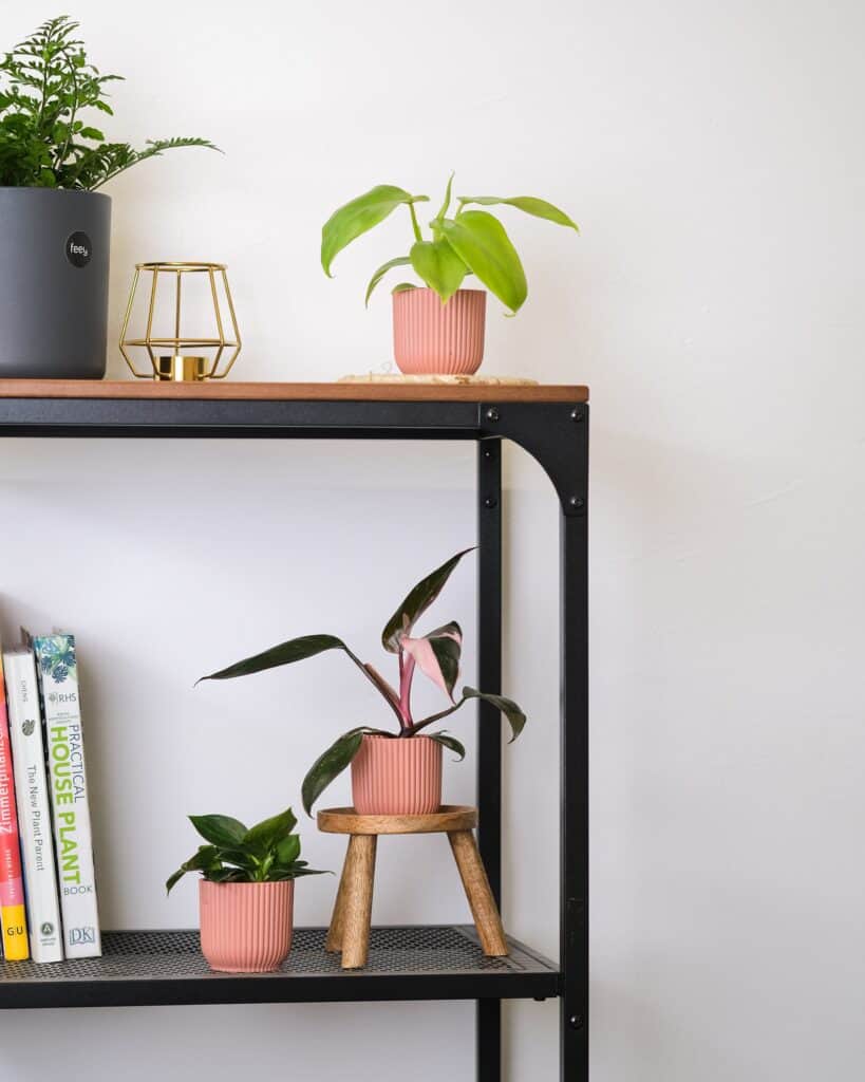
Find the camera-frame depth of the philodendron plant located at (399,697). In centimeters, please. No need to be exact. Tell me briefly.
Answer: It's roughly 159 cm from the lens.
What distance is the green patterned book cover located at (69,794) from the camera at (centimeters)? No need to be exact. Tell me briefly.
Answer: The depth is 154 cm.
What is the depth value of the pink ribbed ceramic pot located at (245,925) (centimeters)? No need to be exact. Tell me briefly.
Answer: That's 148 cm.
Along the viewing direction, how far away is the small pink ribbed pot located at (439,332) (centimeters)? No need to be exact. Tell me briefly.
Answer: Maybe 154 cm.
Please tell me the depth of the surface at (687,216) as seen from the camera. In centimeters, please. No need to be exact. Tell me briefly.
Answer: It's 177 cm away.
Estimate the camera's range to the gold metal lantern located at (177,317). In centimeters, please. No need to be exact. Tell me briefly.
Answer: Approximately 160 cm.
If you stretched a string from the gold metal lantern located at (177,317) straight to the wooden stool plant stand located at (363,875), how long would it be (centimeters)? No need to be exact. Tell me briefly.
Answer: 45 cm
